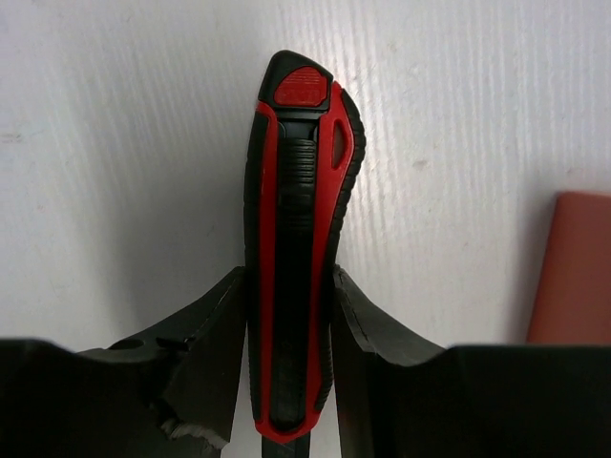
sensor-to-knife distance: 0.130 m
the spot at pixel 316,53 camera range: 0.133 m
